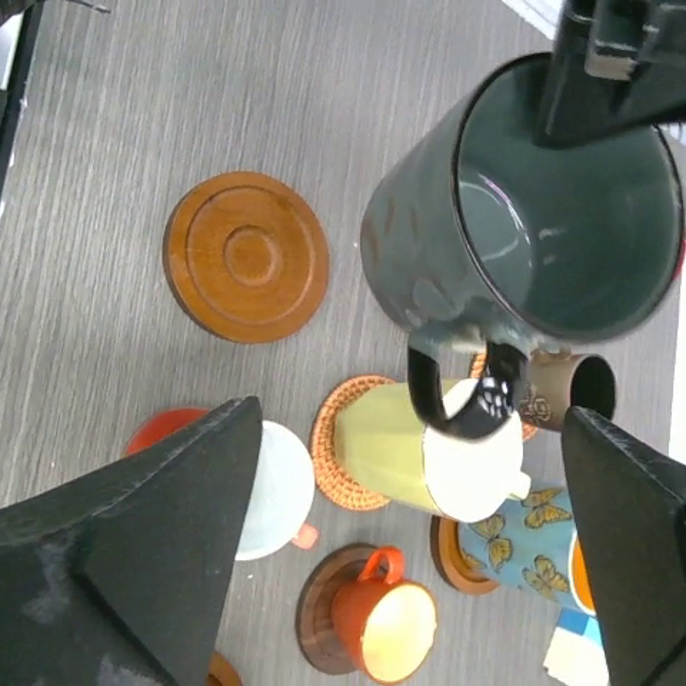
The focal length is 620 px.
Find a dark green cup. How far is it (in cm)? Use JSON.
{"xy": [522, 236], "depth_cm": 26.0}
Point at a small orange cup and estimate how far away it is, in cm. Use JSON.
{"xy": [382, 608], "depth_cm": 38.9}
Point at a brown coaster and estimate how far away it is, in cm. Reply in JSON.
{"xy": [243, 246], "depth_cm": 39.2}
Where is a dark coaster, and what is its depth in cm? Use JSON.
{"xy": [340, 568], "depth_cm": 43.2}
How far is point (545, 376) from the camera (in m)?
0.487
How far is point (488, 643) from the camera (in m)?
0.539
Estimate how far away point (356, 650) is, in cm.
38.3
